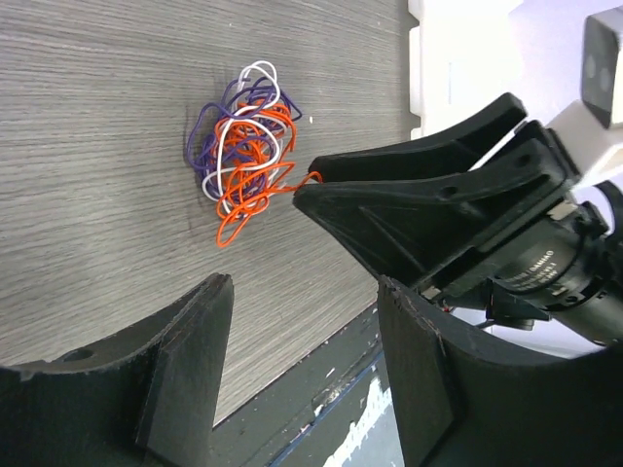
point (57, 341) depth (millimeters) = 171
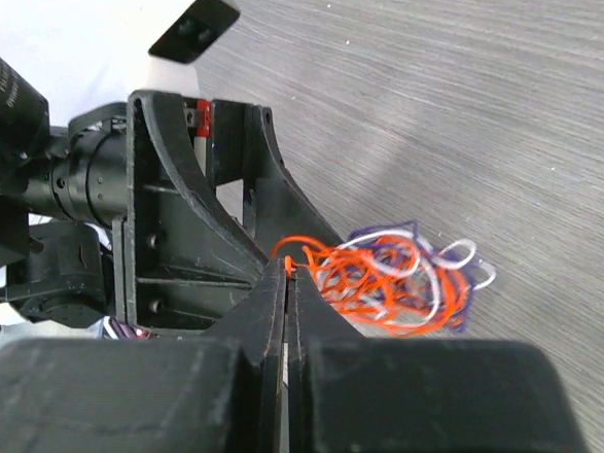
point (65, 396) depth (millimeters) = 31
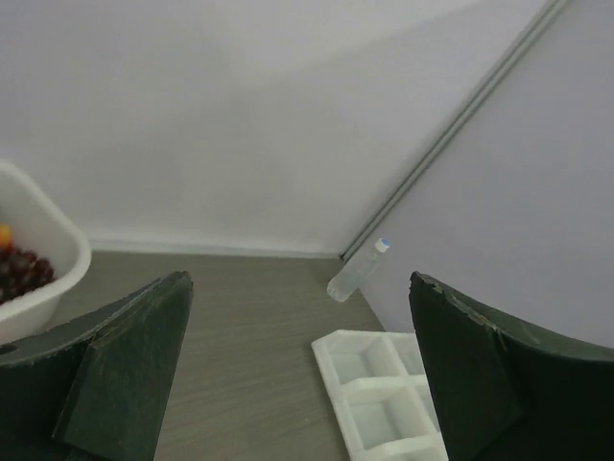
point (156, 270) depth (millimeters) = 756
